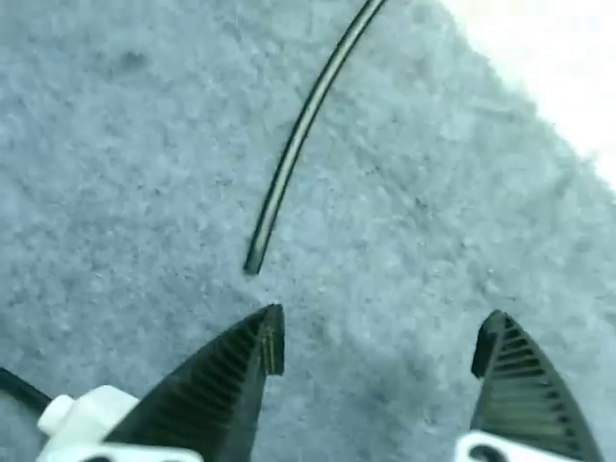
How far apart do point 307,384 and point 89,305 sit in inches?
3.08

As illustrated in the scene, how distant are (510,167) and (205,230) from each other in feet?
0.363

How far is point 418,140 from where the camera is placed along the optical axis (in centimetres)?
15.5

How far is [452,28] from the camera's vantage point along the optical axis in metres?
0.158

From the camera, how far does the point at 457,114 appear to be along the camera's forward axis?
0.514 feet

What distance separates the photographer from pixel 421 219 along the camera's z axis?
0.505 feet

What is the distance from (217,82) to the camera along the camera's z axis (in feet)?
0.500

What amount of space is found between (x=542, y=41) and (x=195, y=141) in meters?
0.131

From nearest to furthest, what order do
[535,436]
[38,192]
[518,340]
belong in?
[535,436]
[518,340]
[38,192]

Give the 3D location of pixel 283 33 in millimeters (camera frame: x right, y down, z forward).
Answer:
(-12, -71, 155)

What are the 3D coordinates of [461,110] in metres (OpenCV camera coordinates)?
(0.052, -0.044, 0.157)

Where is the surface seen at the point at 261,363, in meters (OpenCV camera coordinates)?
(-0.014, 0.032, 0.106)

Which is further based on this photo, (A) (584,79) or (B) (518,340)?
(A) (584,79)

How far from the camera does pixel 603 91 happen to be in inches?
6.31

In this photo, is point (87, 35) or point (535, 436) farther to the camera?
point (87, 35)

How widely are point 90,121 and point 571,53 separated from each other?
174 mm

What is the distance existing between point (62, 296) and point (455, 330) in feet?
0.443

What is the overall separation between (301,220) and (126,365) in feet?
0.251

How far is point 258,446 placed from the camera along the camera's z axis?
0.485 feet

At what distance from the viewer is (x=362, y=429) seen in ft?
0.491

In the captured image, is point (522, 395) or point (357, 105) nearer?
point (522, 395)

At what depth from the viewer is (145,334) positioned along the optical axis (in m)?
0.147

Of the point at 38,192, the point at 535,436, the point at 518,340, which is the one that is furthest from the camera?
the point at 38,192
